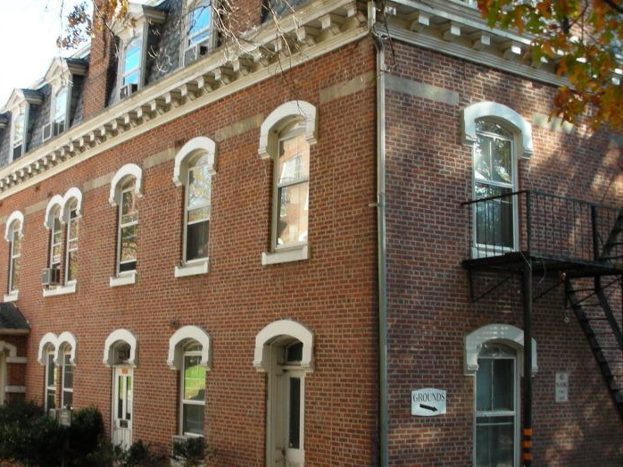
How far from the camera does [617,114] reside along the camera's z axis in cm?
843

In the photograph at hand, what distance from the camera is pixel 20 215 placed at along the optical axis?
78.5ft

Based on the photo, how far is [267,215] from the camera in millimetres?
14217

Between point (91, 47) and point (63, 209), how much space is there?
4146 mm

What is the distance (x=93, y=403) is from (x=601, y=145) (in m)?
11.9

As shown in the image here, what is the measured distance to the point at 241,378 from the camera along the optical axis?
14324mm

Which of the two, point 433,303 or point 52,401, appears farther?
point 52,401

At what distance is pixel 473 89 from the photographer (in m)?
13.6

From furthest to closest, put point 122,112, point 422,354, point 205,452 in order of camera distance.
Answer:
point 122,112 → point 205,452 → point 422,354

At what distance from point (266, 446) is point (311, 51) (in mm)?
6266

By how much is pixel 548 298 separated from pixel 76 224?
12.0m

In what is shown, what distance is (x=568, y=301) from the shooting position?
563 inches

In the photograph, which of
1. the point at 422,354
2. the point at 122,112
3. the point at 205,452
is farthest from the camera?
the point at 122,112

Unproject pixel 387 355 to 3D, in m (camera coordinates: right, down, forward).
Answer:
(1.04, 1.68, 11.83)

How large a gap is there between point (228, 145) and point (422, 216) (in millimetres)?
4457

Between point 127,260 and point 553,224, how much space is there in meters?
9.12

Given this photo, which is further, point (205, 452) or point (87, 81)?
point (87, 81)

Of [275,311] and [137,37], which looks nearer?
[275,311]

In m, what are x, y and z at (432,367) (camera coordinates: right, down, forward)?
(1.73, 1.92, 12.39)

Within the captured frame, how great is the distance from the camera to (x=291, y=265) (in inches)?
530

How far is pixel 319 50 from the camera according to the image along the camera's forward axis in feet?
43.8

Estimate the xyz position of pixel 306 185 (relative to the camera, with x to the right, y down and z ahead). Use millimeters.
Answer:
(-81, -771, 13728)

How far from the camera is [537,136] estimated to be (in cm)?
1450
